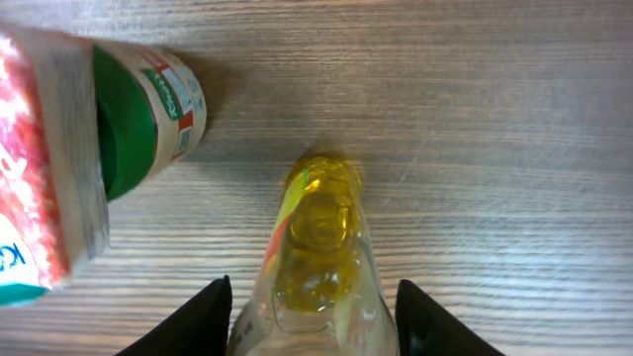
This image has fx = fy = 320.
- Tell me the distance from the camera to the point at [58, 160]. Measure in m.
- It's 0.089 metres away.
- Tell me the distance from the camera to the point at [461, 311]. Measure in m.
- It's 0.223 metres away.
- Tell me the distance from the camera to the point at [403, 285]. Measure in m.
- It's 0.090 metres away.
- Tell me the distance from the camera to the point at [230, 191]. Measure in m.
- It's 0.203 metres away.
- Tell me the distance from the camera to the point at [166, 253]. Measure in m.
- It's 0.222 metres away.
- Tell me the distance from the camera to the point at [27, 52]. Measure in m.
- It's 0.077 metres away.
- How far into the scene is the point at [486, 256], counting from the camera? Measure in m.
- Around 0.207 metres.
